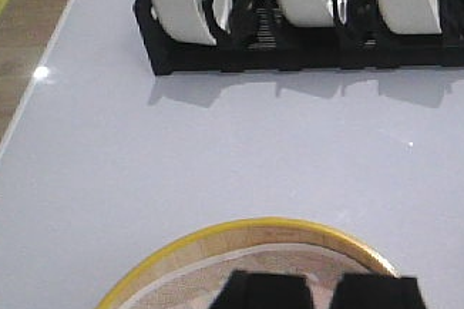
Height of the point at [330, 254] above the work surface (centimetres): 4.5
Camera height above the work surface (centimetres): 43.4
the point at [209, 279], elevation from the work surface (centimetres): 2.9
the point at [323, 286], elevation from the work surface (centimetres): 2.9
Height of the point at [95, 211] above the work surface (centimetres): 0.0
